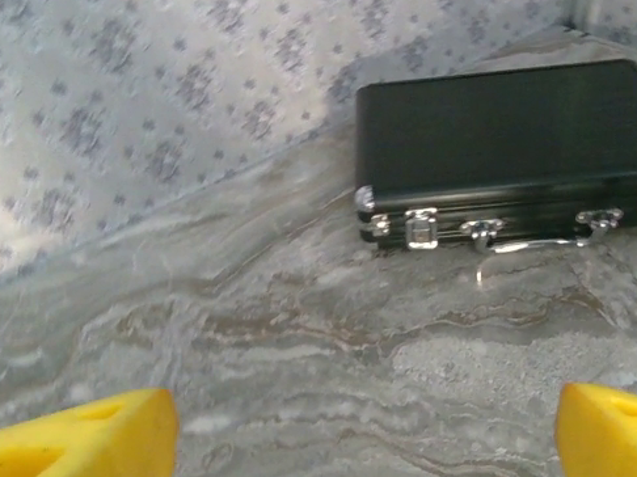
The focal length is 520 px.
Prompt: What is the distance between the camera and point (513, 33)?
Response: 73.5 cm

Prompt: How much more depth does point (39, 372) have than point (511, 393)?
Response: 8.6 cm

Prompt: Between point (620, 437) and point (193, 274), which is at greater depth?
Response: point (193, 274)

